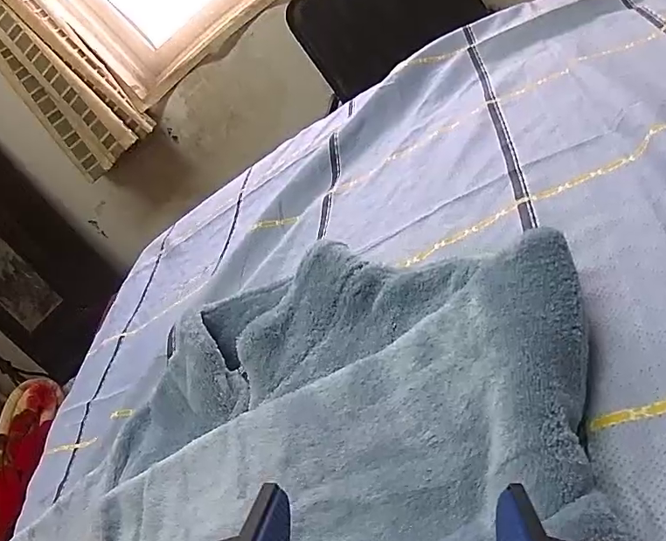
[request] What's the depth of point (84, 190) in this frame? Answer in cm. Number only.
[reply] 162
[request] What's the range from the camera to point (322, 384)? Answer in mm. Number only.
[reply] 250
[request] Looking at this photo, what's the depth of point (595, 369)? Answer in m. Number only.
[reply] 0.18
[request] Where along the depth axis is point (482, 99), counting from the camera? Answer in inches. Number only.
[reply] 16
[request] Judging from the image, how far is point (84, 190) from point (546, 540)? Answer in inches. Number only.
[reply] 70
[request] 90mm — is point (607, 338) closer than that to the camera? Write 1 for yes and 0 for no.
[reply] 0
